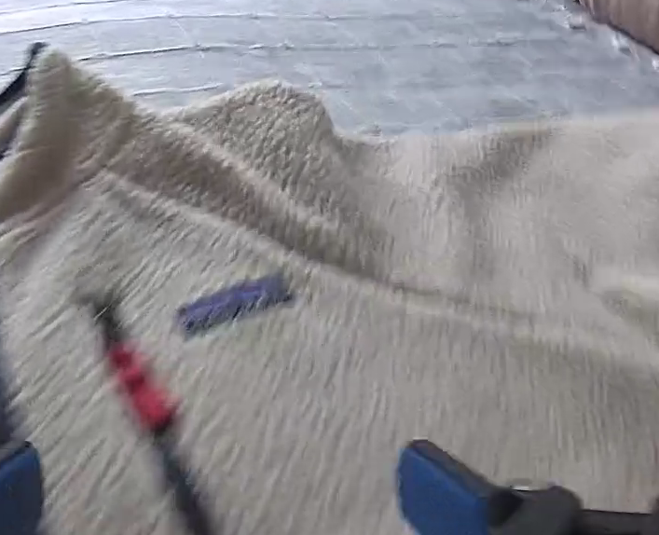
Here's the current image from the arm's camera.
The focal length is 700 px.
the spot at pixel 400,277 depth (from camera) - 282 mm.
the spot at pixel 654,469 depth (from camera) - 212 mm.
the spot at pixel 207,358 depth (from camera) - 230 mm.
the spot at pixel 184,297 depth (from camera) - 251 mm.
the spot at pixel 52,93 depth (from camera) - 302 mm.
